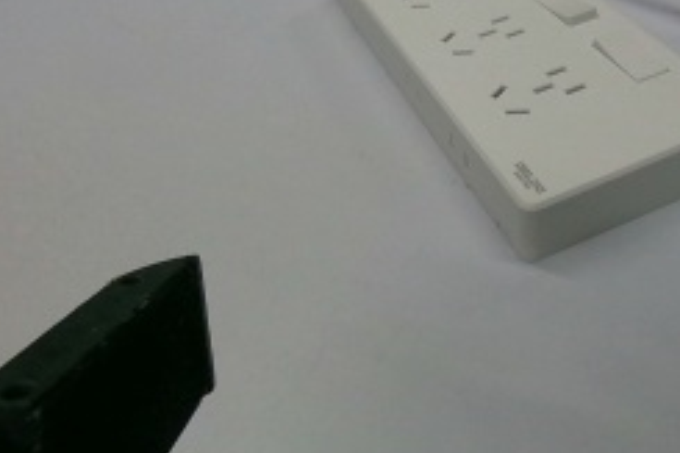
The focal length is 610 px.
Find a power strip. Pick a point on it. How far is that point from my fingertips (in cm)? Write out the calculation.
Where the fingertips would meet: pixel (479, 271), depth: about 11.2 cm
Power strip: pixel (539, 70), depth: about 22.0 cm
Ahead = object depth - fingertip depth = 22.0 - 11.2 = 10.8 cm
Right of the fingertips: about 3.1 cm
Down from the fingertips: about -6.7 cm
Straight-line distance = sqrt(ahead^2 + right^2 + down^2) = sqrt(10.8^2 + 3.1^2 + (-6.7)^2) = 13.1 cm
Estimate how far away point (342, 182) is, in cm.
23.2
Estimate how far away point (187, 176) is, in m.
0.247
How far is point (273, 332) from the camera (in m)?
0.190
